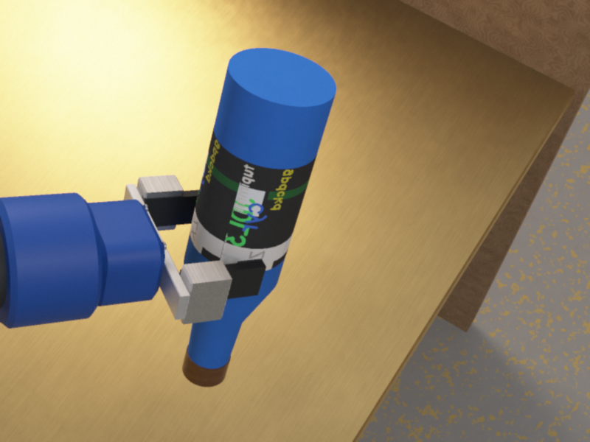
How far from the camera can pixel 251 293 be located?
22.57 inches

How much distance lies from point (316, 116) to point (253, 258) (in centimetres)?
9.7

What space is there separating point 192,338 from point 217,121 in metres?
0.166

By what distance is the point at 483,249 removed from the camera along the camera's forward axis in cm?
137.4

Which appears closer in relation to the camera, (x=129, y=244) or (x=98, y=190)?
(x=129, y=244)

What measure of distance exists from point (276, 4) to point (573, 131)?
93.0cm

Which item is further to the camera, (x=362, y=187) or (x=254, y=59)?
(x=362, y=187)

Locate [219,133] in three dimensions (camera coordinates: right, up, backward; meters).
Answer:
(-0.041, 0.048, -0.534)

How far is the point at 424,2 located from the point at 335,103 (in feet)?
0.497

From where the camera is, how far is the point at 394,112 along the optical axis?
0.989 m

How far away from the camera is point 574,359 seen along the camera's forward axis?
5.282ft

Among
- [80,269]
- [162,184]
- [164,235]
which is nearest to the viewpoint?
[80,269]

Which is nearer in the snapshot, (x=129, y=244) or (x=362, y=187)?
(x=129, y=244)

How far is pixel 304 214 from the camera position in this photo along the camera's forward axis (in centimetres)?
93.5

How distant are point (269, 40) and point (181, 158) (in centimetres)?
16.6

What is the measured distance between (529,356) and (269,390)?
2.820 feet

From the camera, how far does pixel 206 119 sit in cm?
98.1

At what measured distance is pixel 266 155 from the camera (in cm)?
52.2

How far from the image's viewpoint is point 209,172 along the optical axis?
55.1cm

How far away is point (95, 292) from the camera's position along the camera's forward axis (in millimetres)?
523

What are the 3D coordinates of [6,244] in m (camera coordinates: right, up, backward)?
(-0.148, -0.012, -0.503)

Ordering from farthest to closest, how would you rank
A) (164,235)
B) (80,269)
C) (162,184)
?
(164,235) → (162,184) → (80,269)

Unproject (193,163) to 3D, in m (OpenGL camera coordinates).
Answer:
(-0.099, 0.056, -0.958)
